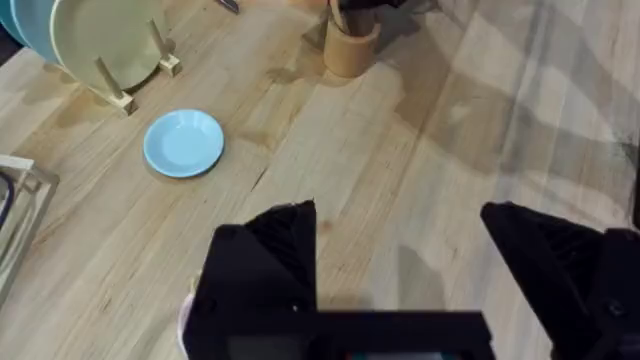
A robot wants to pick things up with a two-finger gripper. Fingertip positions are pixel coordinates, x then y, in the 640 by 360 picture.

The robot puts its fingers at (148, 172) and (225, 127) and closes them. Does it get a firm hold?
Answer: Yes

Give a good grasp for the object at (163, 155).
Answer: [[142, 163], [227, 131]]

